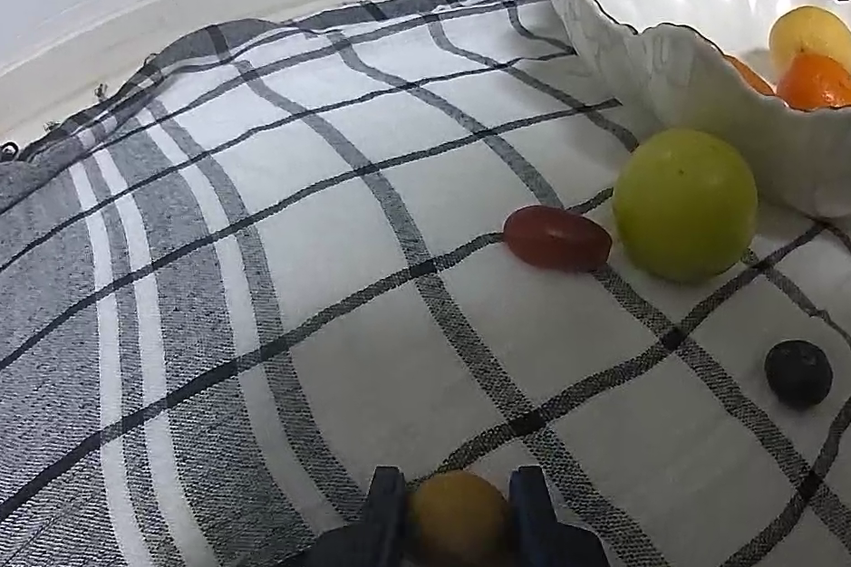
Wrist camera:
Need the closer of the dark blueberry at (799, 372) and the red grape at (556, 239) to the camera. the dark blueberry
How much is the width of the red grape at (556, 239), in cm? 2.0 cm
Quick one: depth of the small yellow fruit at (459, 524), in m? 0.108 m
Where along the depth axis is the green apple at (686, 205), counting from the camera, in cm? 14.9 cm
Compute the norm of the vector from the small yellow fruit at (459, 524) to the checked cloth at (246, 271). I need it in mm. 117 mm
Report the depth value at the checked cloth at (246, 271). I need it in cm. 17.8 cm
